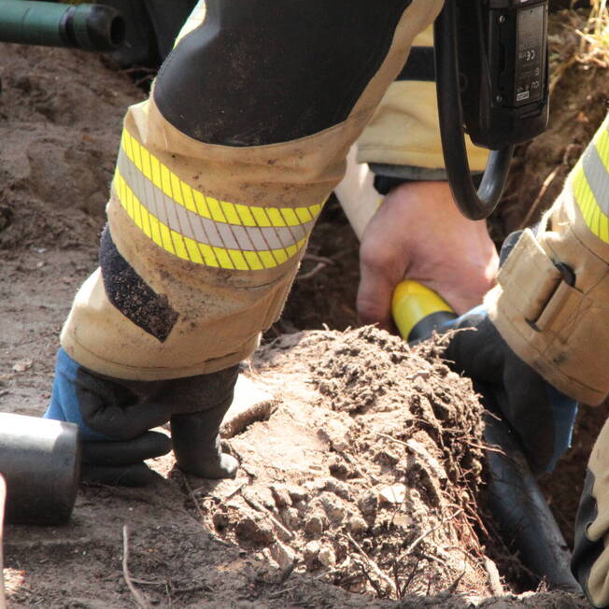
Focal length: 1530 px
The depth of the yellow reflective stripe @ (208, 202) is 110 cm.
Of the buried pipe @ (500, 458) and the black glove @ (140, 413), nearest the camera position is the black glove.
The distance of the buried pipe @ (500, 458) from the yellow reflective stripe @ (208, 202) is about 50 cm.
